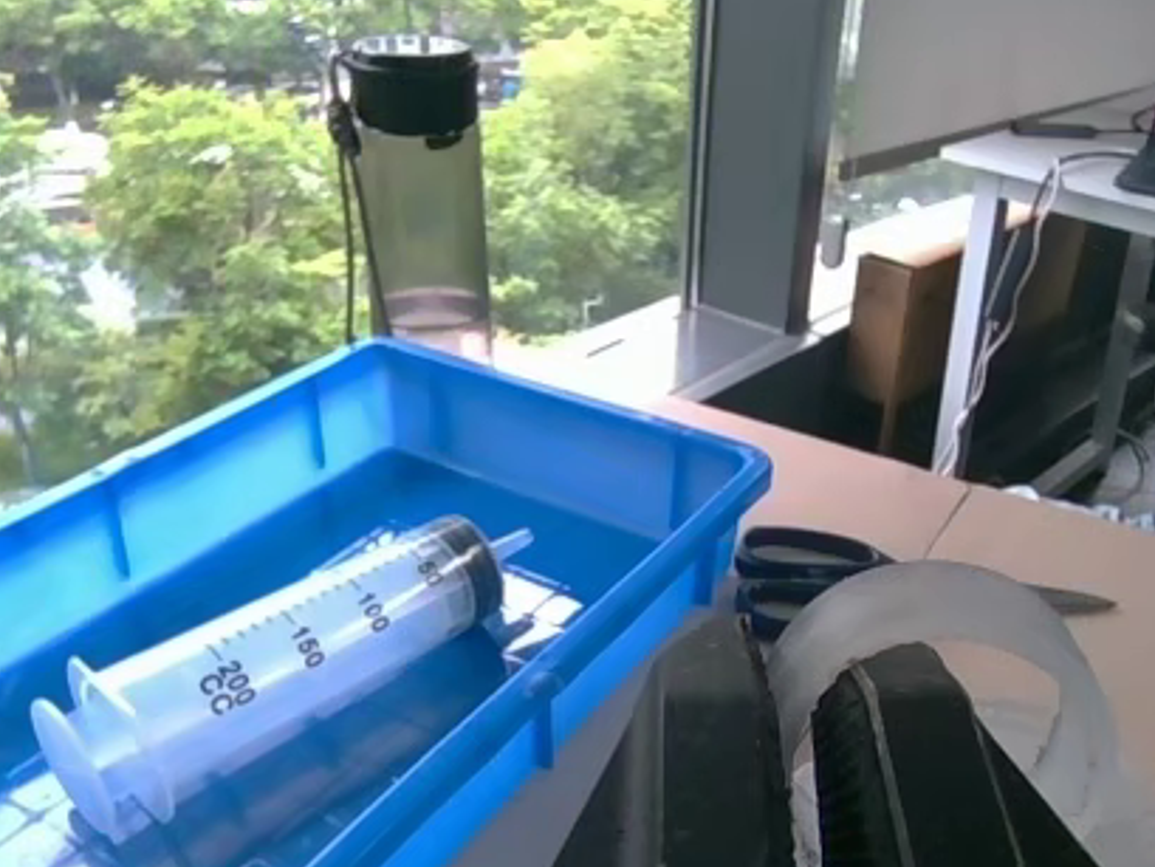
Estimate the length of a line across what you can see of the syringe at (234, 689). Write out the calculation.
Real size ≈ 17.5 cm
Endpoints: (53, 769), (500, 573)
Size in the image = √((500 - 53)² + (769 - 573)²) = 488 px
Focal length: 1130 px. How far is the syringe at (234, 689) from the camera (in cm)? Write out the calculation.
Depth = focal length · real size / size in the image = 1130 · 17.5 / 488 = 40.5 cm
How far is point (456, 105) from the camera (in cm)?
56.2
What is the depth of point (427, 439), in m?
0.592
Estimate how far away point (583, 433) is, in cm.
54.5
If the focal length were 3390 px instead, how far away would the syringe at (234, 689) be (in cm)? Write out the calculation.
Depth = focal length · real size / size in the image = 3390 · 17.5 / 488 = 121.6 cm
